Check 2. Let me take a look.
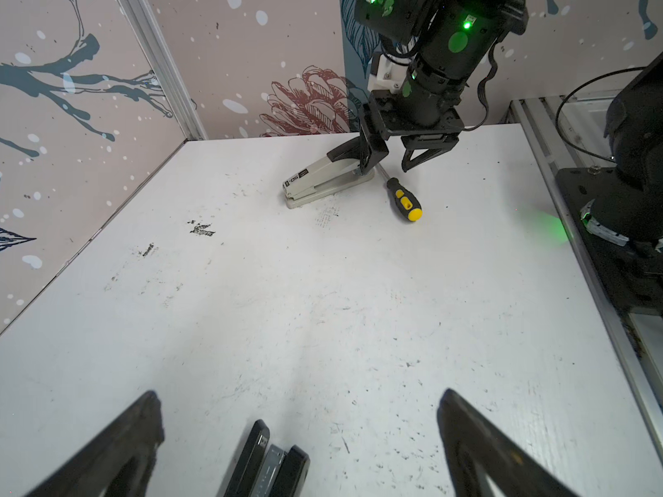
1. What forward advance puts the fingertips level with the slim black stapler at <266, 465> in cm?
6.1 cm
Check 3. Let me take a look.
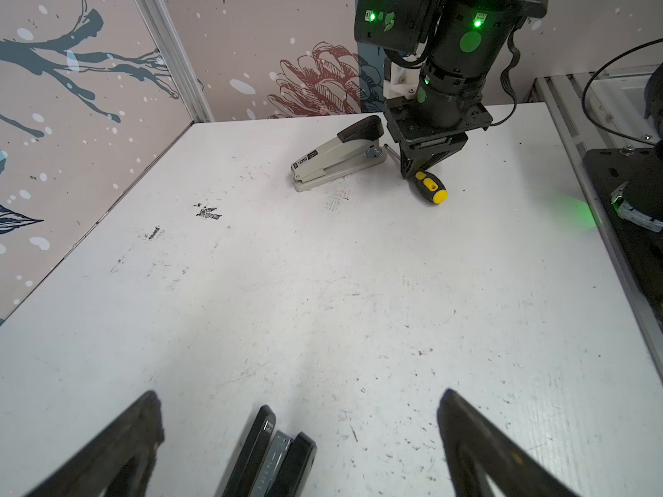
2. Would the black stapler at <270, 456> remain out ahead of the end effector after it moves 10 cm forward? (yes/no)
no
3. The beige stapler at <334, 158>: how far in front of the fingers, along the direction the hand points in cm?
36.3 cm
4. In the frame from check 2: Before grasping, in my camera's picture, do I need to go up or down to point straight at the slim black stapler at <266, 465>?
down
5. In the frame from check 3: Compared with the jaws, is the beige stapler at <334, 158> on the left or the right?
right
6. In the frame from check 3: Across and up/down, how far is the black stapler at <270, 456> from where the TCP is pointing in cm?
1.8 cm to the left / 14.2 cm down
